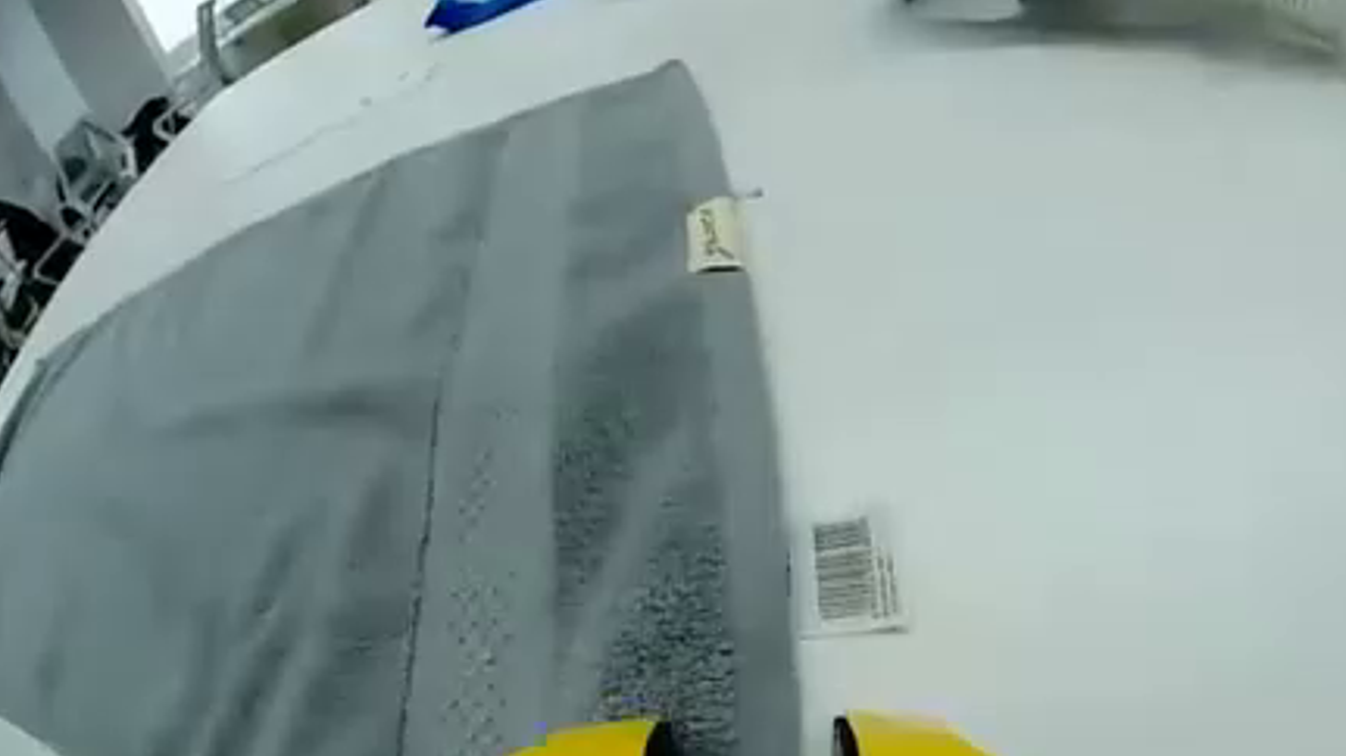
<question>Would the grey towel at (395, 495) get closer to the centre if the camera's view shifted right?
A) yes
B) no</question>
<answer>B</answer>
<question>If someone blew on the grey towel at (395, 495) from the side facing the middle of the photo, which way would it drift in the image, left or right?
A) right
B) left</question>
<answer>B</answer>
